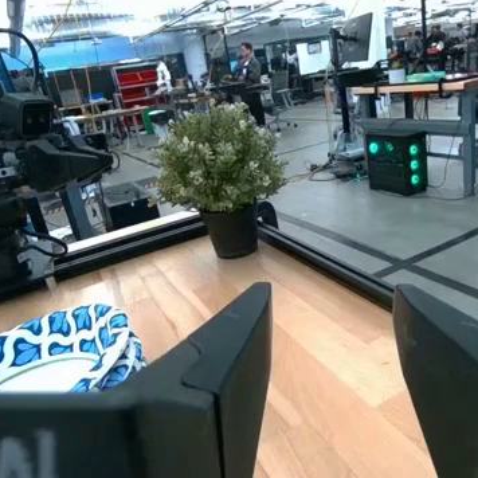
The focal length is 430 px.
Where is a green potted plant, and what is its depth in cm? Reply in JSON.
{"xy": [222, 168], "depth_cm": 56.8}
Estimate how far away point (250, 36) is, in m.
5.050
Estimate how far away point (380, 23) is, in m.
3.545
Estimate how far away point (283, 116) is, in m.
5.572
